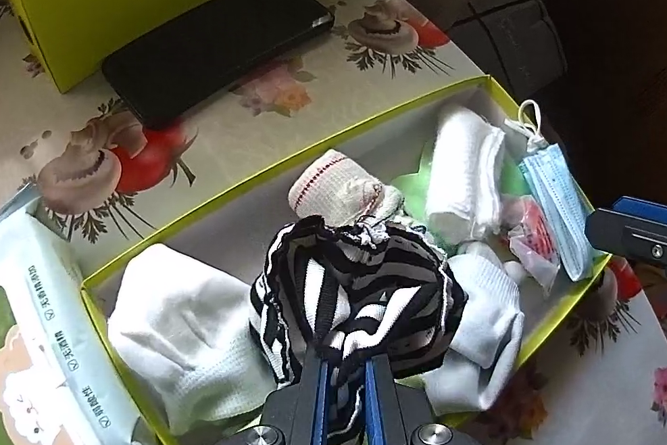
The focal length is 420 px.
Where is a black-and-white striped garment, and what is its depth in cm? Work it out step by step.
Position in the image: (357, 291)
Opposite edges: (274, 240), (409, 375)
Apparent span = sqrt((409 - 274)**2 + (375 - 240)**2) = 191 px
Physical span ~ 5.8 cm
Distance = focal length * physical span / apparent span = 420 * 5.8 / 191 = 12.8 cm
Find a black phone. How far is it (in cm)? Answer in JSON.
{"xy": [199, 53], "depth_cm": 24.5}
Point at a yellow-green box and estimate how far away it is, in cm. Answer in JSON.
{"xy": [82, 10], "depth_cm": 18.4}
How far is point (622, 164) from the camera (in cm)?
80.8
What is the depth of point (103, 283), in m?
0.167
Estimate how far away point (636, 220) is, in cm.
14.5
